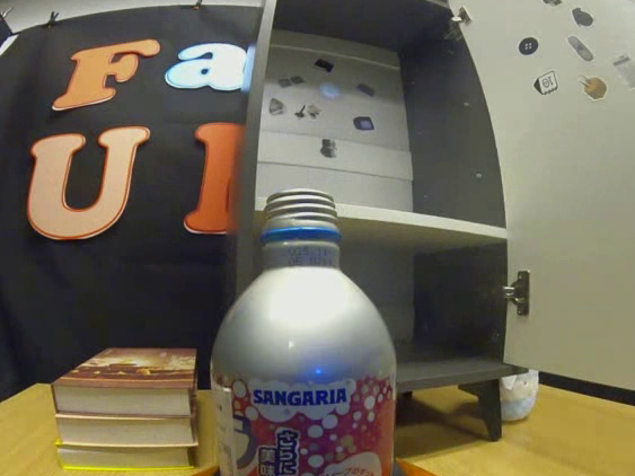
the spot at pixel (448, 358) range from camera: 46.2 centimeters.
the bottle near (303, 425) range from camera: 8.4 centimeters.
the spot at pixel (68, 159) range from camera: 71.3 centimeters.
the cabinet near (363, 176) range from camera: 70.7 centimeters.
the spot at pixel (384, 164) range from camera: 72.6 centimeters.
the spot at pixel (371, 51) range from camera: 80.8 centimeters.
